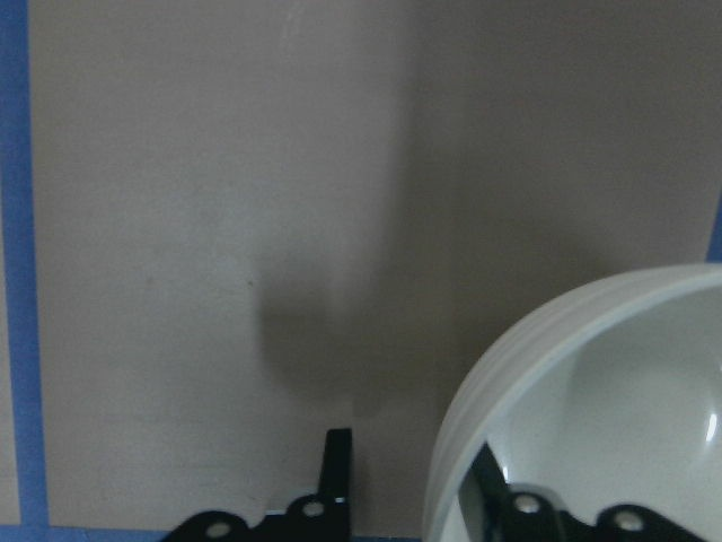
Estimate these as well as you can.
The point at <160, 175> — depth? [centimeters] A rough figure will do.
The depth is 17 cm.
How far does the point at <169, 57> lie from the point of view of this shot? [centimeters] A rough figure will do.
I'd estimate 16 cm.
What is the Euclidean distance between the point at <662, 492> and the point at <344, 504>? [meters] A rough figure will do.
Estimated: 0.13 m.
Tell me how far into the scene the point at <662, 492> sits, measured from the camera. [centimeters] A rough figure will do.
Roughly 18 cm.
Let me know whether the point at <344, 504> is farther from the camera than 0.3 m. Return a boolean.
False
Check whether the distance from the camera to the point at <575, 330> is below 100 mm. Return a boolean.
False
